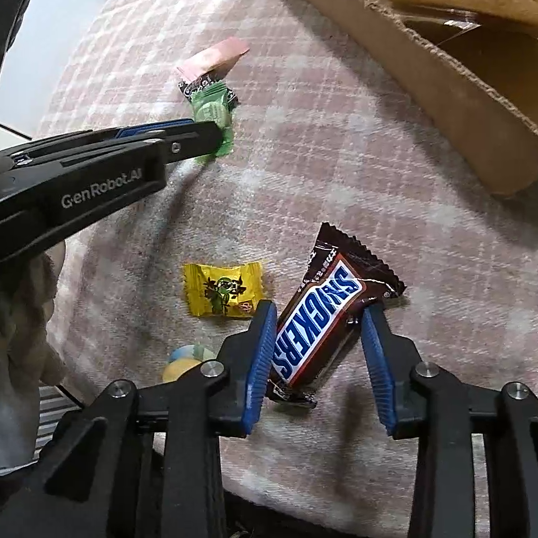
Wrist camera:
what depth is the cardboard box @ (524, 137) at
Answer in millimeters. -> About 73 mm
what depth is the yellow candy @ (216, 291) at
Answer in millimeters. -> About 140 mm
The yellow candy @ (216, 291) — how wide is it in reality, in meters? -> About 0.023 m
